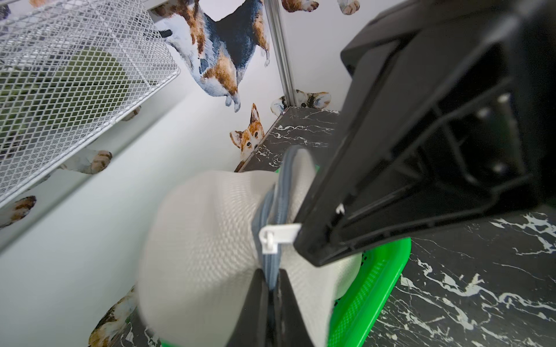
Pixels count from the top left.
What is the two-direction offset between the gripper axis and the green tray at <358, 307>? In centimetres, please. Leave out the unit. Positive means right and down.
[11.9, 19.3]
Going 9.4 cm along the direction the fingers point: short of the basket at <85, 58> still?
yes
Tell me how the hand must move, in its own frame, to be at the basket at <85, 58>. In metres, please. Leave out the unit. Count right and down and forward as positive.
[-0.206, -0.094, 0.182]
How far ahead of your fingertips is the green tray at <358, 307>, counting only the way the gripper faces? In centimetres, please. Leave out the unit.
9.6
